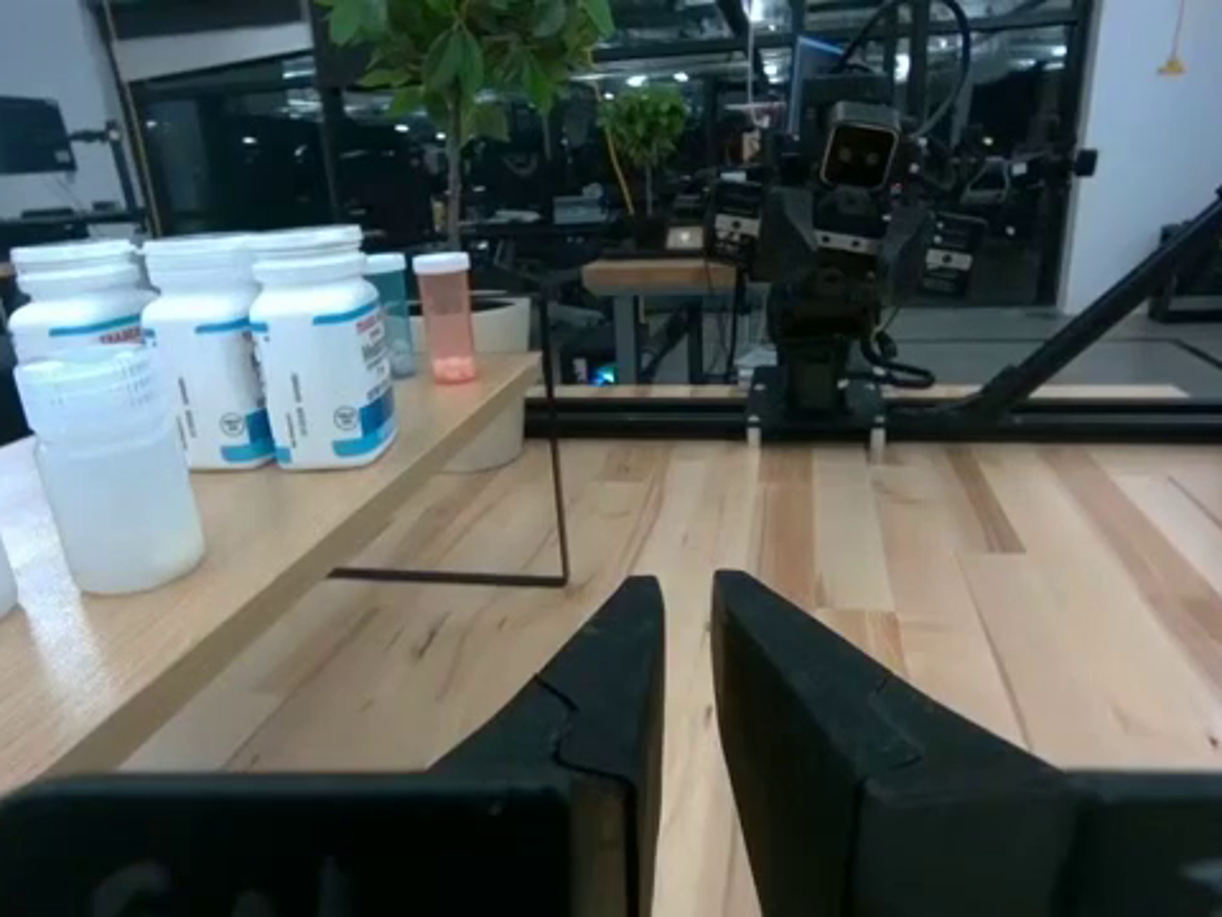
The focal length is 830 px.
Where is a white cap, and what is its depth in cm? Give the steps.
Location: (92, 390)
Endpoints: (80, 349), (104, 438)
Size in pixels = √((104 − 80)² + (438 − 349)²) = 92 px
Real size ≈ 2.4 cm
Depth = focal length × real size / size in pixels = 830 × 2.4 / 92 = 21.7 cm
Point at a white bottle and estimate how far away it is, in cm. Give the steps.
Location: (115, 472)
Endpoints: (77, 350), (148, 590)
Size in pixels = √((148 − 77)² + (590 − 350)²) = 250 px
Real size ≈ 6.5 cm
Depth = focal length × real size / size in pixels = 830 × 6.5 / 250 = 21.6 cm
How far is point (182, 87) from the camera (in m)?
3.988
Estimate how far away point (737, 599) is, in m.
0.096
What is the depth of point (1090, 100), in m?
3.736
